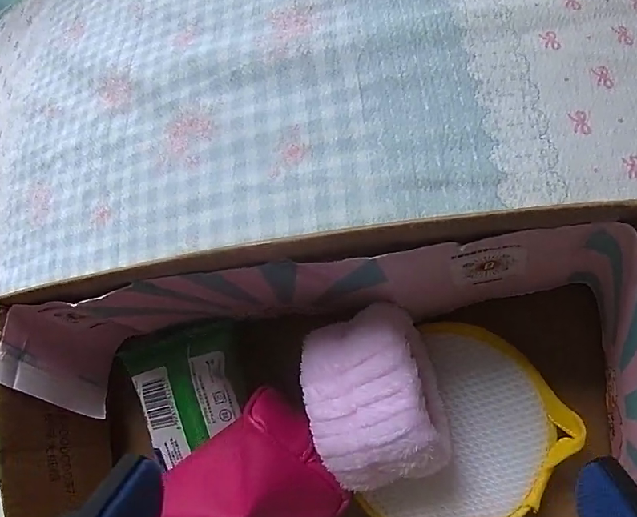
Who's farther from the camera here, the point at column 454, row 402 or the point at column 397, row 160?

It's the point at column 397, row 160.

Of the point at column 512, row 1 and the point at column 468, row 338, which is a longer way from the camera?

The point at column 512, row 1 lies farther out.

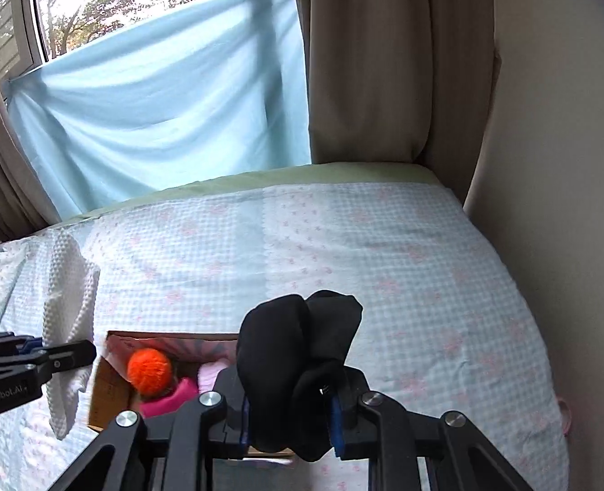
Who's farther from the camera here, the point at column 155, row 134 or the point at column 284, row 316?

It's the point at column 155, row 134.

Of the point at column 373, row 122 and the point at column 328, row 44, which is a longer way from the camera?

The point at column 373, row 122 lies farther out.

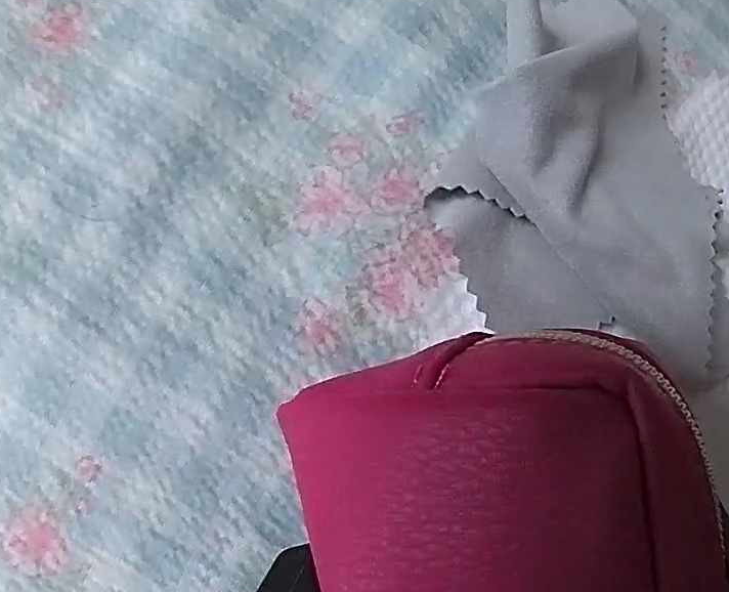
Who's farther from the camera here, the point at column 409, row 159 or the point at column 480, row 390?

It's the point at column 409, row 159.

Of the point at column 574, row 153 and the point at column 676, row 542, which is a longer way from the camera?

The point at column 574, row 153 lies farther out.

